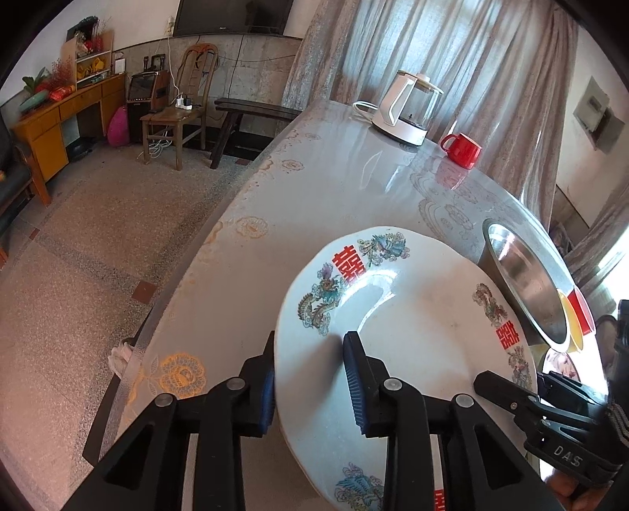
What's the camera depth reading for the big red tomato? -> not in the image
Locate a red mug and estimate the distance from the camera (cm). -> <462, 149>, 51 centimetres
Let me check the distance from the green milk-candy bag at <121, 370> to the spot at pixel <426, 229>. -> no green milk-candy bag in view
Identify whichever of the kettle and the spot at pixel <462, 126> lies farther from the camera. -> the spot at pixel <462, 126>
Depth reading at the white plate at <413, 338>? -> about 15 centimetres
